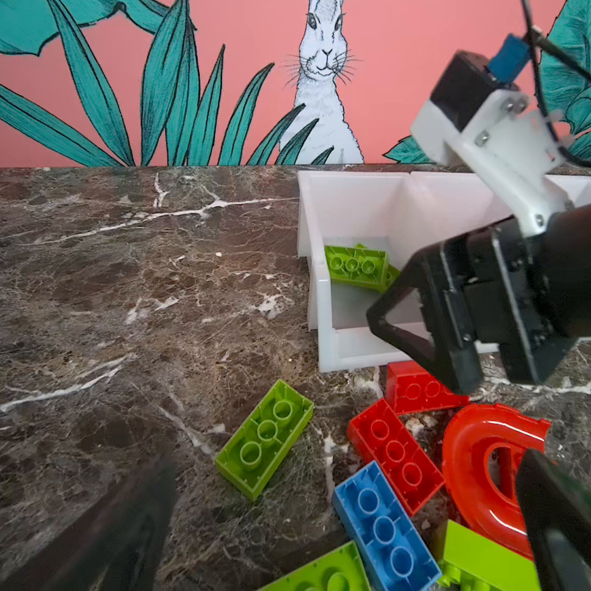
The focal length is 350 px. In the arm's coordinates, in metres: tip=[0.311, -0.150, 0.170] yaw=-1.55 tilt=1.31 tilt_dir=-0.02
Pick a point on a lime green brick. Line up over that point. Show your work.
Lime green brick: pixel (250, 458)
Spot straight below the gripper: (301, 579)
Error right in the picture ≈ -0.038 m
Error up in the picture ≈ 0.056 m
Picture right, in the arm's axes = (cos(yaw), sin(yaw)) = (cos(-1.55), sin(-1.55)) = (0.021, -1.000)
Picture up, in the arm's axes = (-sin(yaw), cos(yaw)) = (1.000, 0.021)
Move = error right × picture right + error up × picture up = -0.038 × (0.021, -1.000) + 0.056 × (1.000, 0.021) = (0.055, 0.039) m
Goal = tip + move = (0.311, -0.150) + (0.055, 0.039) = (0.366, -0.111) m
Length of the move = √(0.055² + 0.039²) = 0.067 m
Lined up to begin with (within 0.02 m)? 0.067 ≥ 0.02, so no
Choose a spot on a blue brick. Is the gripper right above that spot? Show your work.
Blue brick: pixel (401, 568)
Spot straight below the gripper: (301, 579)
Error right in the picture ≈ 0.055 m
Error up in the picture ≈ 0.004 m
Picture right, in the arm's axes = (cos(yaw), sin(yaw)) = (cos(-1.55), sin(-1.55)) = (0.021, -1.000)
Picture up, in the arm's axes = (-sin(yaw), cos(yaw)) = (1.000, 0.021)
Move = error right × picture right + error up × picture up = 0.055 × (0.021, -1.000) + 0.004 × (1.000, 0.021) = (0.005, -0.055) m
Goal = tip + move = (0.311, -0.150) + (0.005, -0.055) = (0.316, -0.205) m
Length of the move = √(0.005² + (-0.055)²) = 0.055 m
Lined up (within 0.02 m)? 0.055 ≥ 0.02, so no
